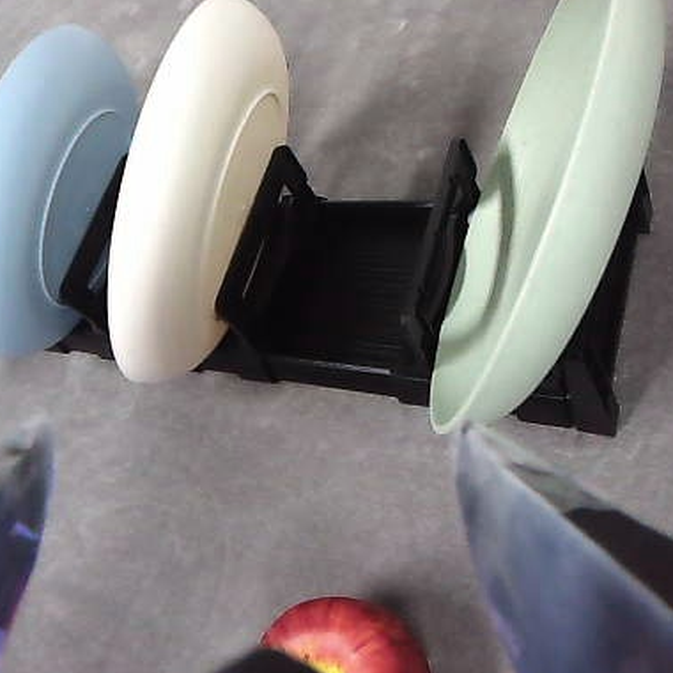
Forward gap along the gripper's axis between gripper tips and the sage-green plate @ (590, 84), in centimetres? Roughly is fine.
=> 12 centimetres.
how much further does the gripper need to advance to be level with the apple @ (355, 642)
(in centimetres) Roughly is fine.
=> 13 centimetres.
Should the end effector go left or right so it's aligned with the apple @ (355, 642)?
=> Right.
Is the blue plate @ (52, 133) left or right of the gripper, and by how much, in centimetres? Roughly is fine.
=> 10 centimetres left.
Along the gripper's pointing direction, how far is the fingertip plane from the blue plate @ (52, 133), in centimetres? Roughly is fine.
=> 29 centimetres.
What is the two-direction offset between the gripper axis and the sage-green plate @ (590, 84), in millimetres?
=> 96 millimetres right; 44 millimetres up.
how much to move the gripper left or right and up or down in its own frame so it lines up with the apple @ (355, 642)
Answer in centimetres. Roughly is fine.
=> 4 centimetres right; 17 centimetres down.
